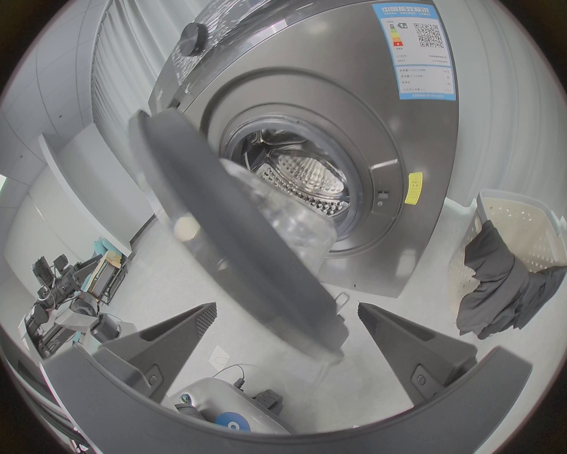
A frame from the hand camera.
Operator: Which is farther out, pixel column 400, row 248 or pixel column 390, row 161?
Robot: pixel column 400, row 248
Operator: Let me know the depth of pixel column 380, row 187. (in centimetres) Digits only.
Robot: 21.1
Operator: How much farther from the viewer is pixel column 162, row 294 than pixel column 211, row 91 (centimetres)? Digits only.
Robot: 81.1
Operator: Between pixel column 387, row 129 and pixel column 189, row 298, what's closest to the camera?
Robot: pixel column 387, row 129
Operator: Checking: how far is pixel column 400, row 248 from pixel column 390, row 161 (centimetres)? Digits only.
Robot: 19.4
Operator: What is the true 3D distance from pixel column 387, row 129 to pixel column 211, row 91 (centimetres)? Digits only.
Robot: 27.5
Operator: distance pixel column 189, row 298 and pixel column 380, row 187
(in centimetres) Digits only.
Robot: 115.0
